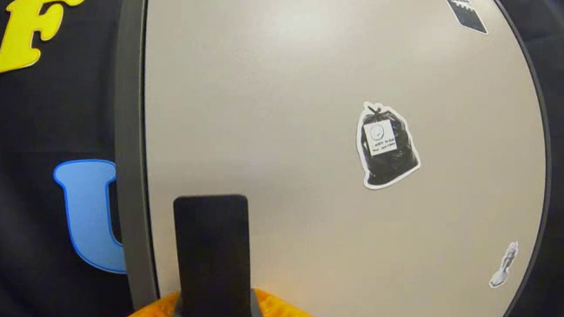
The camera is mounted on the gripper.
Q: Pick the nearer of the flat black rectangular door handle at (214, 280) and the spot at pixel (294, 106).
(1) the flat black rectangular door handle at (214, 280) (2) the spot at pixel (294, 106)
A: 1
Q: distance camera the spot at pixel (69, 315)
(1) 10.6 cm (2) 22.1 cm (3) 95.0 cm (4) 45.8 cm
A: 4
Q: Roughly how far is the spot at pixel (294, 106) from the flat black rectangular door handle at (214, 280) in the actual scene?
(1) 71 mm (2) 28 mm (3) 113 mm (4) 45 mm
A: 3
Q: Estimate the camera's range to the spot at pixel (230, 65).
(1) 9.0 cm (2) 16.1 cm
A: 2
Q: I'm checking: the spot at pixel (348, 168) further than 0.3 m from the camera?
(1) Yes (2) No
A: 2
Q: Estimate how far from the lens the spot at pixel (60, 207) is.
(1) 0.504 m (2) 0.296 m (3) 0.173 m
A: 1
